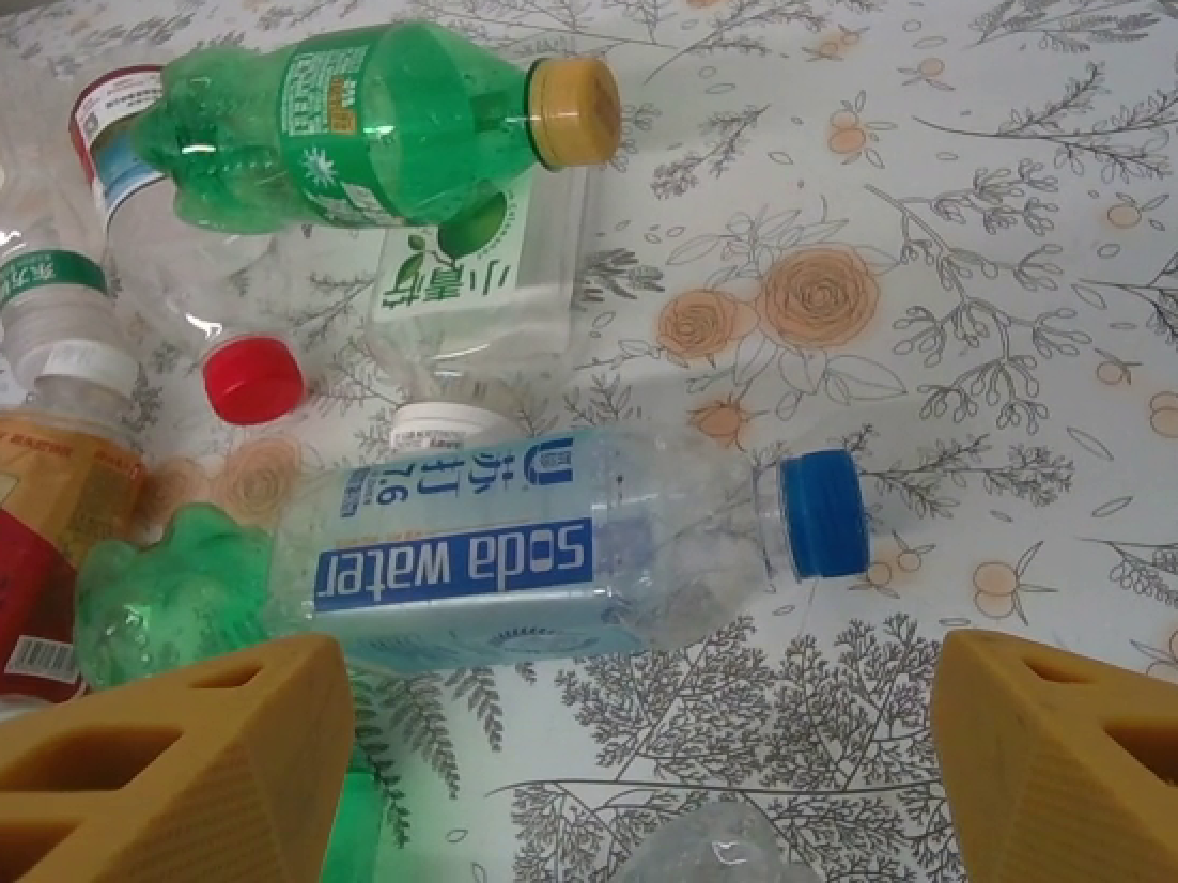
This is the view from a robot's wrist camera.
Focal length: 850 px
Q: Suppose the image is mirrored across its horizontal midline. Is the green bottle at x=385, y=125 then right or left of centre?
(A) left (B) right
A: A
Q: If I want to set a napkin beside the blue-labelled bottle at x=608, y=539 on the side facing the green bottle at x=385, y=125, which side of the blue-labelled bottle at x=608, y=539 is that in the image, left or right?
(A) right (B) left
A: B
